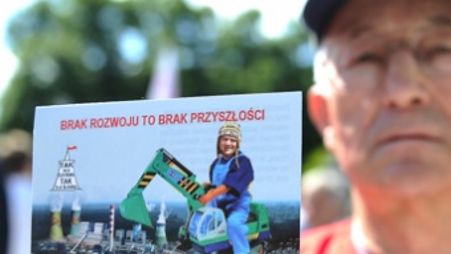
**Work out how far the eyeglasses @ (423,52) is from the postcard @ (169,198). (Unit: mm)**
294

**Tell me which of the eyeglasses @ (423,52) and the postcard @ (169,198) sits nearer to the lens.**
postcard

